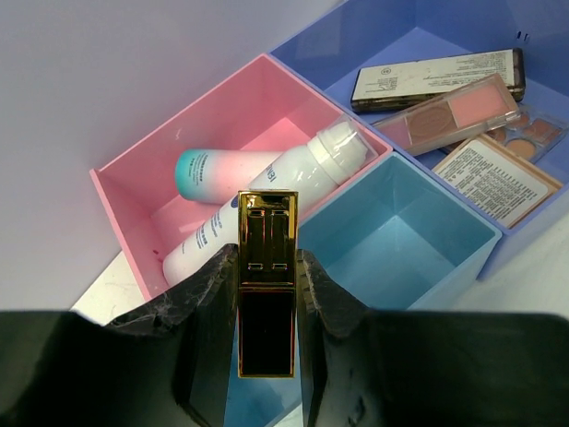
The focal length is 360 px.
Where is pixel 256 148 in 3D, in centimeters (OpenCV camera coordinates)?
(-2.6, -6.0, 33.6)

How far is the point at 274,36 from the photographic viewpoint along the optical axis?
14.46 inches

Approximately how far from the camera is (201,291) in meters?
0.096

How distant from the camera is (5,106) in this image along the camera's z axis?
0.216 meters

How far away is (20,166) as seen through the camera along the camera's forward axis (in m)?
0.236

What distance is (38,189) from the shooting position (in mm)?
250

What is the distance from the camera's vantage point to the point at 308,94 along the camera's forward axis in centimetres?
26.3

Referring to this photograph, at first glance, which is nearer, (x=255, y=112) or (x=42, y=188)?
(x=42, y=188)

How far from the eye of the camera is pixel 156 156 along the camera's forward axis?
0.965ft

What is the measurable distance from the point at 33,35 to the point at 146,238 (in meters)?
0.144

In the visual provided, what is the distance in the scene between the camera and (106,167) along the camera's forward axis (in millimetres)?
275

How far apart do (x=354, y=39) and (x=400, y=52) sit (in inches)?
2.08

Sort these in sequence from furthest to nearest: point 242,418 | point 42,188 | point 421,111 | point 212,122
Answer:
point 212,122
point 421,111
point 42,188
point 242,418

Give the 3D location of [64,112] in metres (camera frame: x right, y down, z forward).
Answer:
(-0.150, -0.069, 0.244)

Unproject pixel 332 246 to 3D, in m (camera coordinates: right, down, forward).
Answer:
(0.032, 0.022, 0.243)

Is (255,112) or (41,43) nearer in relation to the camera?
(41,43)

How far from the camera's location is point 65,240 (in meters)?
0.281

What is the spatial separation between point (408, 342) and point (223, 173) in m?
0.253

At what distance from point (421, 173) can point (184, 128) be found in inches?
7.44

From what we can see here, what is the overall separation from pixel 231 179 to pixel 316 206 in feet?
0.297

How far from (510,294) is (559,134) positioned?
0.125 metres

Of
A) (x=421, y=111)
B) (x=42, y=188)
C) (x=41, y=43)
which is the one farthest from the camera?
(x=421, y=111)

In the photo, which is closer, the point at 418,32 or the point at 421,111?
the point at 421,111
